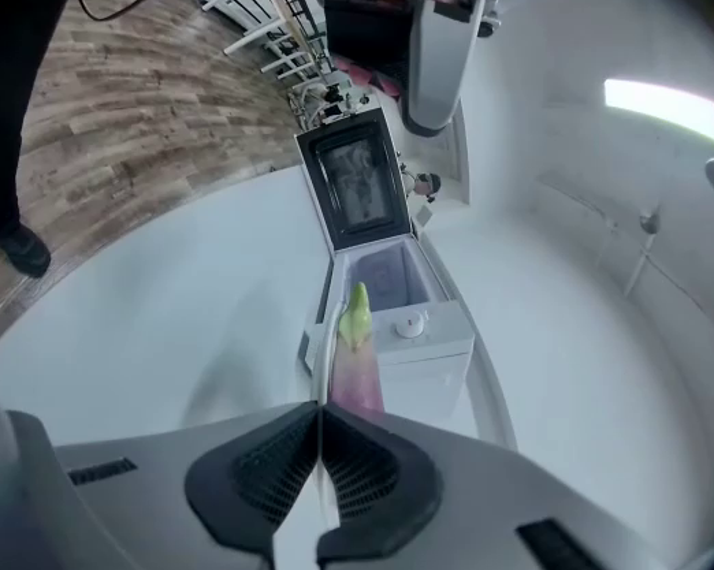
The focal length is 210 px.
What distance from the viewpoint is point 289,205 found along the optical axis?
0.404 meters

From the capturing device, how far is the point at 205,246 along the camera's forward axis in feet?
0.554

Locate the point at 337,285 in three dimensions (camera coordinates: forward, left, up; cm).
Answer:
(50.7, 4.8, 0.0)

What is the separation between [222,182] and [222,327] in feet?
4.989

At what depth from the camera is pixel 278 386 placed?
0.783ft

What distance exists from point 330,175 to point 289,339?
18.62 inches

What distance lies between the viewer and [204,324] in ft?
0.494

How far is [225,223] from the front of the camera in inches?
7.97

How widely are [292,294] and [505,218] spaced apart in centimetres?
311.1

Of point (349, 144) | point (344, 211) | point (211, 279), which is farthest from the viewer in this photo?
point (344, 211)

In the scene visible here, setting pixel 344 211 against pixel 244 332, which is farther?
pixel 344 211

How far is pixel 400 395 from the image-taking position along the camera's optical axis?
332 mm

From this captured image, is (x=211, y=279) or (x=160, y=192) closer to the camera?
(x=211, y=279)

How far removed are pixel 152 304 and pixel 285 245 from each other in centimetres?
26.1

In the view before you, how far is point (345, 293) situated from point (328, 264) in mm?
145

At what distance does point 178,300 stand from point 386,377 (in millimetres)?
287

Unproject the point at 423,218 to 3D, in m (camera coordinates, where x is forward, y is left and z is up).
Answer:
(2.783, -0.916, 0.917)

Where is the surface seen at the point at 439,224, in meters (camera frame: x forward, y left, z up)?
(2.674, -1.101, 0.797)

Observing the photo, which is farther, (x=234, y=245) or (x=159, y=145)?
(x=159, y=145)

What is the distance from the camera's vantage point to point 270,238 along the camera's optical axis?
0.301m

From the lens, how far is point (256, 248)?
0.260 m

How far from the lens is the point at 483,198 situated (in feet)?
8.134

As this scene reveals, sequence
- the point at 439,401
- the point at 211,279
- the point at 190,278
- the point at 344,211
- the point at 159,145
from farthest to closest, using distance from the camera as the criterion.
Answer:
the point at 159,145 → the point at 344,211 → the point at 439,401 → the point at 211,279 → the point at 190,278
